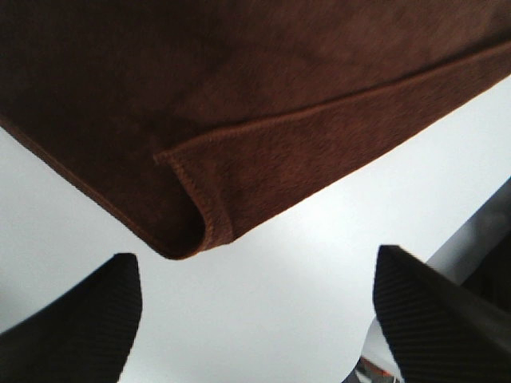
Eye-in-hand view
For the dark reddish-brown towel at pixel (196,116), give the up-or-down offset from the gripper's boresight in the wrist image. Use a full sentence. In the wrist camera image, the vertical offset of the dark reddish-brown towel from the gripper's pointing line is 2.8 cm up.
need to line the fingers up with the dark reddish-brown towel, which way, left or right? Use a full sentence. In the photo, the dark reddish-brown towel is found to the left of the gripper.
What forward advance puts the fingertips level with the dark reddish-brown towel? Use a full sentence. Measured along the approach axis, the fingertips are short of the dark reddish-brown towel by 10.0 cm.
